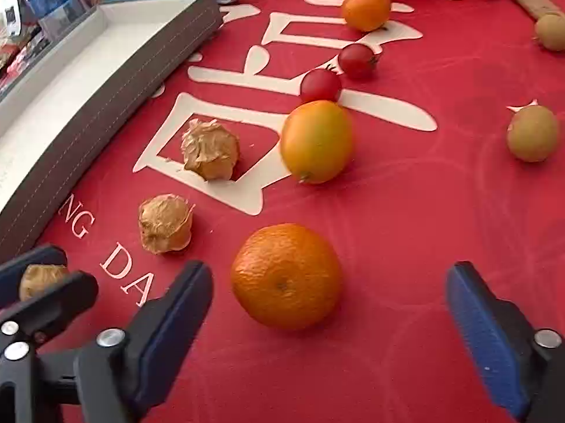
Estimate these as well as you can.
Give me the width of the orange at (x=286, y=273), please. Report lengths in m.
0.037 m
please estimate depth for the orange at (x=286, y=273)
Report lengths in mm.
Estimated at 109 mm.
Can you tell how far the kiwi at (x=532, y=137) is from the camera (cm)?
Somewhere near 14.3 cm.
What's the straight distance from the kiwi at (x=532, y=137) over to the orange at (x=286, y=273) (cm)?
I'd say 12.0 cm.
